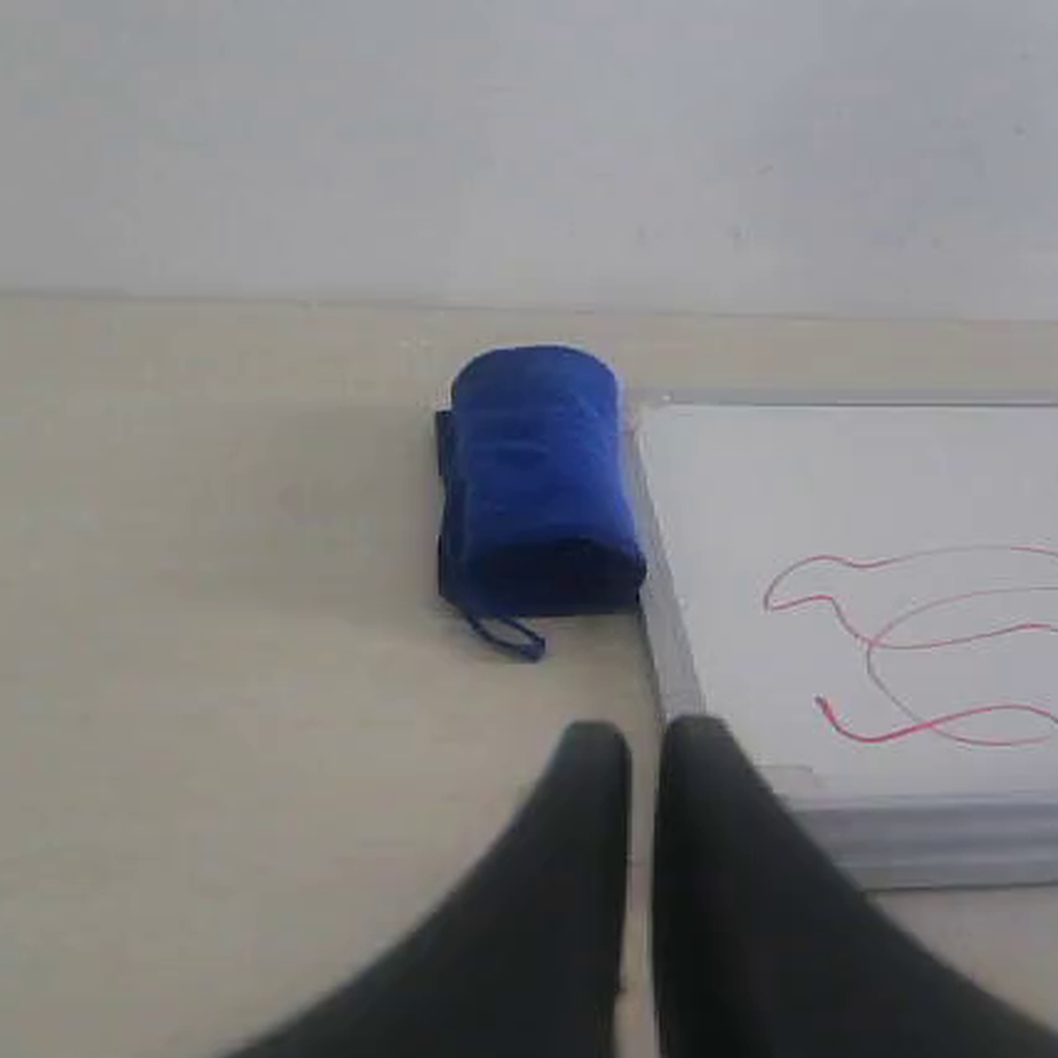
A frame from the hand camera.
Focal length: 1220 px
What's the actual width across the blue cloth? Answer in a sentence.
A grasp on the blue cloth requires a jaw opening of about 71 millimeters.
the depth at the whiteboard? Answer in a sentence.
The depth of the whiteboard is 539 millimeters.
